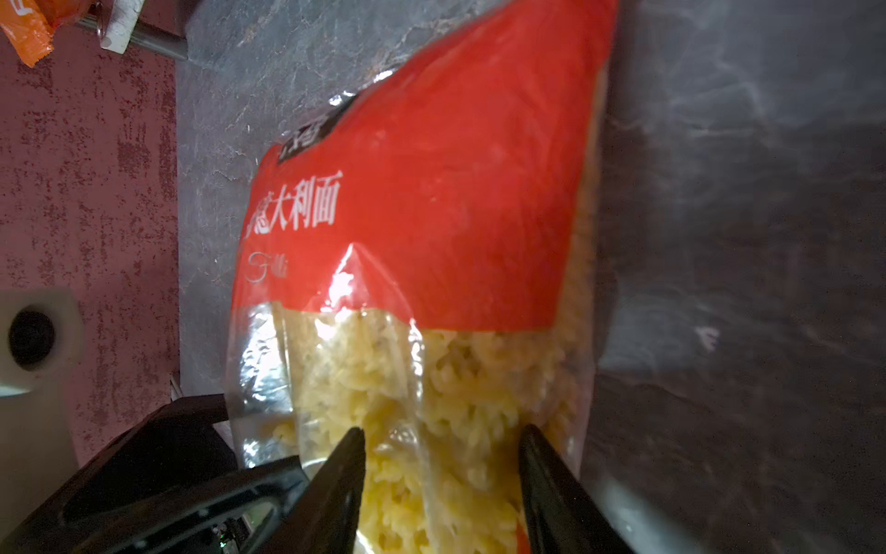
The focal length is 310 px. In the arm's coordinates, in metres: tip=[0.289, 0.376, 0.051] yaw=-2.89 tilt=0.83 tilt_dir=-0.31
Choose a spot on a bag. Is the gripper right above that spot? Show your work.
Bag: at (364, 231)
Where the gripper would land: (433, 446)
Gap right in the image ≈ -0.009 m
Gap up in the image ≈ 0.060 m
Image right, in the arm's axes = (cos(yaw), sin(yaw)) = (cos(-2.89), sin(-2.89)) = (-0.969, -0.249)
Image up, in the arm's axes = (-sin(yaw), cos(yaw)) = (0.249, -0.969)
Move = gap right * image right + gap up * image up = -0.009 * (-0.969, -0.249) + 0.060 * (0.249, -0.969) = (0.024, -0.056) m
Goal = tip + move = (0.289, 0.376) + (0.024, -0.056) = (0.313, 0.320) m
Length of the move = sqrt(0.024^2 + (-0.056)^2) = 0.061 m
Lined up (within 0.02 m)? 0.061 >= 0.02, so no
